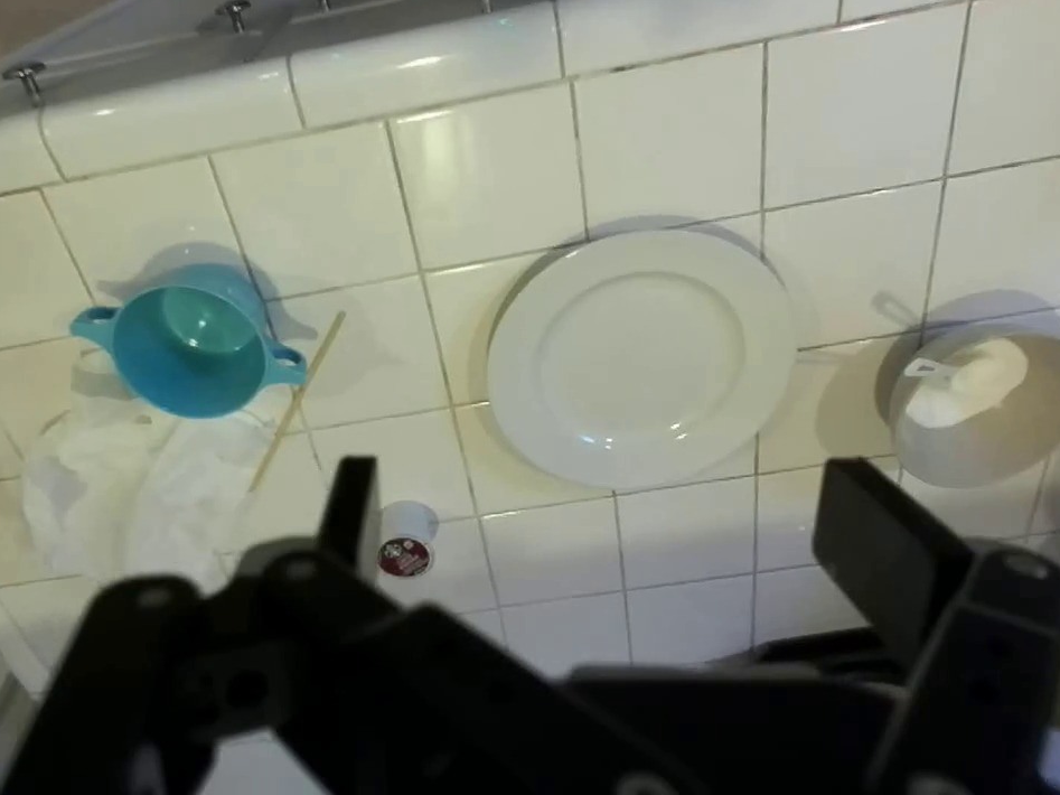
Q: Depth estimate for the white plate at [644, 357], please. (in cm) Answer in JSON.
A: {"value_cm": 58.1}
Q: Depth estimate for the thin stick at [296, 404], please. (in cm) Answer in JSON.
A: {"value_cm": 61.2}
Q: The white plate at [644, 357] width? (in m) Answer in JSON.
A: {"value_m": 0.214}
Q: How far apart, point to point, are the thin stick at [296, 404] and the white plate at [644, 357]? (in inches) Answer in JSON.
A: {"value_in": 10.1}
